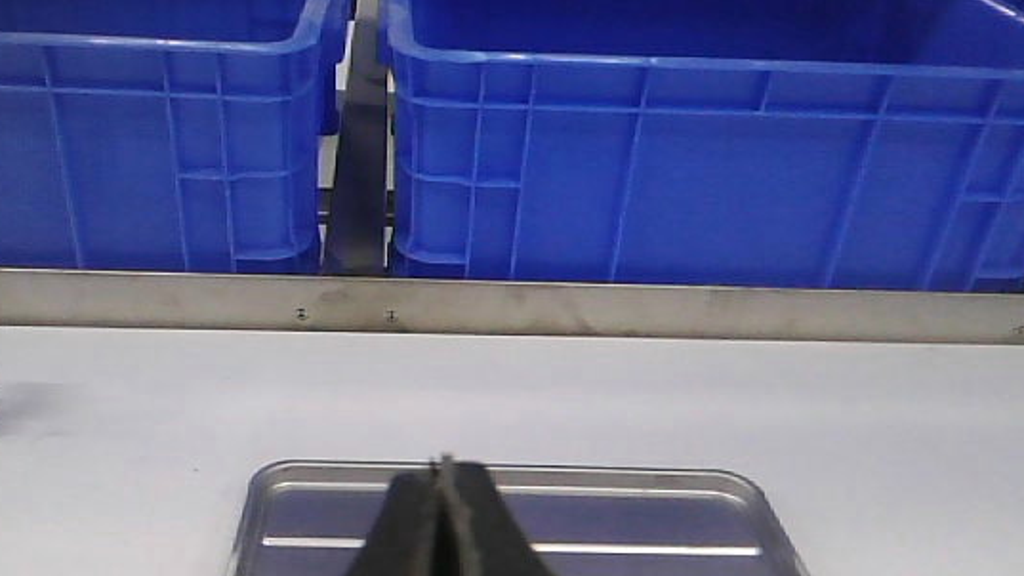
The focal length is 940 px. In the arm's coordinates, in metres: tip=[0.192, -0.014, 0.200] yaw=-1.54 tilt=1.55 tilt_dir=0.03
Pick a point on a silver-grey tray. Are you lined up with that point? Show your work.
Silver-grey tray: at (681, 561)
Going straight down, the gripper lands: below the picture
Error right in the picture ≈ 0.107 m
Error up in the picture ≈ 0.236 m
Picture right, in the arm's axes = (cos(yaw), sin(yaw)) = (cos(-1.54), sin(-1.54)) = (0.031, -1.000)
Picture up, in the arm's axes = (-sin(yaw), cos(yaw)) = (1.000, 0.031)
Move = error right × picture right + error up × picture up = 0.107 × (0.031, -1.000) + 0.236 × (1.000, 0.031) = (0.239, -0.100) m
Goal = tip + move = (0.192, -0.014) + (0.239, -0.100) = (0.431, -0.114) m
Length of the move = √(0.239² + (-0.100)²) = 0.259 m
Lined up (within 0.02 m)? 0.259 ≥ 0.02, so no
